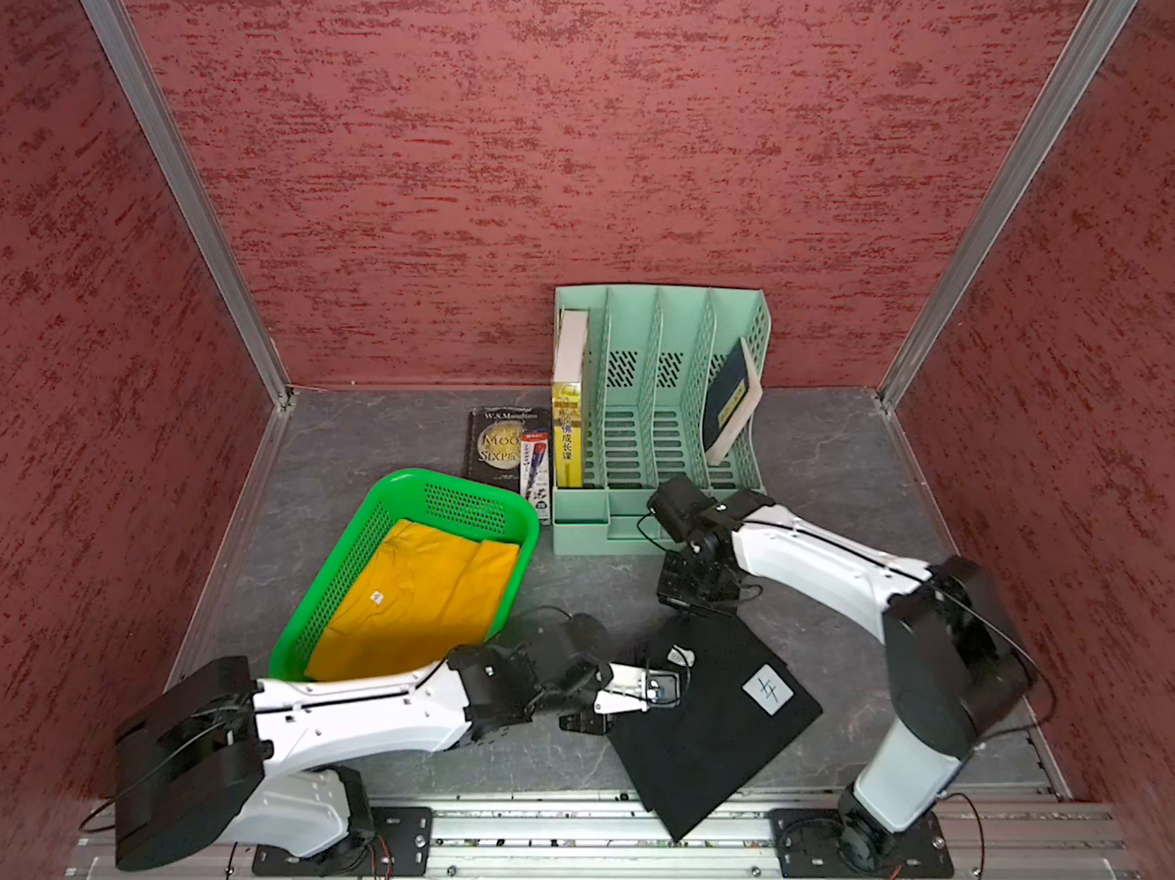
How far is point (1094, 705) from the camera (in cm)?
80.1
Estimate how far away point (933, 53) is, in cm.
81.2
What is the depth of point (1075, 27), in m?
0.790
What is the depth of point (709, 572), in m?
0.736
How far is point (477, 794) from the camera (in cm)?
80.2
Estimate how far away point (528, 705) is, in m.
0.605
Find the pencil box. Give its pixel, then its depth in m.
(535, 448), 1.093 m
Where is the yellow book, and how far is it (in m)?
(568, 379), 0.871 m
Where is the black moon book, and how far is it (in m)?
(494, 432), 1.140 m
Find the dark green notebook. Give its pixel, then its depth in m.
(730, 398), 1.042 m
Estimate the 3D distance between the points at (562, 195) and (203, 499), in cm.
73.8
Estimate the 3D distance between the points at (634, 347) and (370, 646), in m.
0.630
